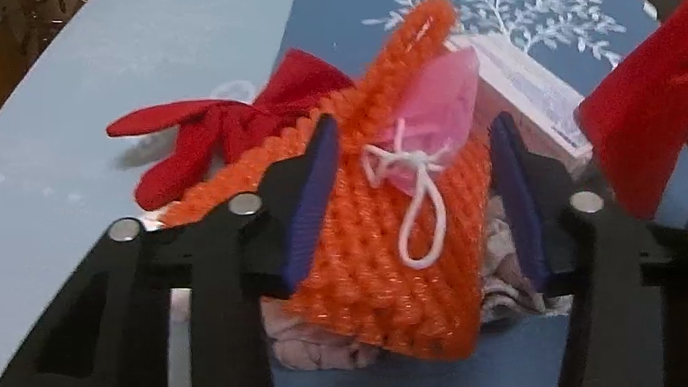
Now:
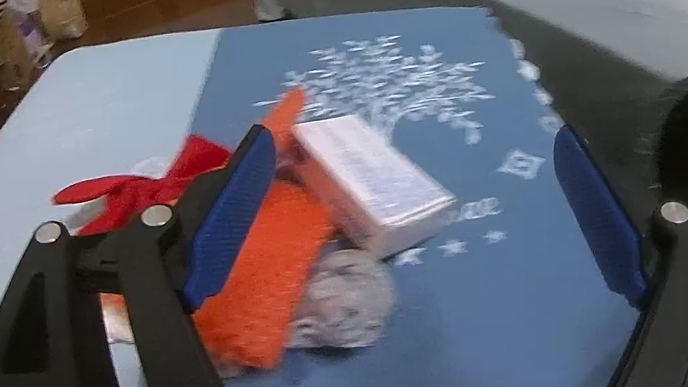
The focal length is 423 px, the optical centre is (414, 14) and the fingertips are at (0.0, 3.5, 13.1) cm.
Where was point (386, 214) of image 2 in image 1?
[572, 144]
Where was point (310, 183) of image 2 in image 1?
[476, 109]
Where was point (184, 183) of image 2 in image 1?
[283, 112]
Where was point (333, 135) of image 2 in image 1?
[486, 52]
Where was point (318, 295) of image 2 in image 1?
[499, 250]
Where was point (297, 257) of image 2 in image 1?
[469, 202]
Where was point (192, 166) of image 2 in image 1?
[294, 88]
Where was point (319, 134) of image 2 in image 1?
[476, 49]
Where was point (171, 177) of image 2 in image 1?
[266, 101]
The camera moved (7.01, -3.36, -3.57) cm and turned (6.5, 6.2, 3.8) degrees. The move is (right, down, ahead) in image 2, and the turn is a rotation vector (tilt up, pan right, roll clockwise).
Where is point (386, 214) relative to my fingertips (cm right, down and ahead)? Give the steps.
Match in image 1: (572, 144)
Lens distortion: too large to triangulate
Depth by eye ≈ 20.5 cm
Right of the camera ≈ -1.5 cm
Down from the camera ≈ 10.5 cm
Offset = (right, down, depth) - fingertips = (-1.5, 10.5, 20.5) - (0.0, 3.5, 13.1) = (-1.5, 7.0, 7.4) cm
Between the fingers? no
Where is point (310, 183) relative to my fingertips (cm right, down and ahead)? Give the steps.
Match in image 1: (476, 109)
Lens distortion: too large to triangulate
Depth by eye ≈ 23.8 cm
Right of the camera ≈ -6.4 cm
Down from the camera ≈ 10.3 cm
Offset = (right, down, depth) - fingertips = (-6.4, 10.3, 23.8) - (0.0, 3.5, 13.1) = (-6.4, 6.8, 10.7) cm
Between the fingers? no
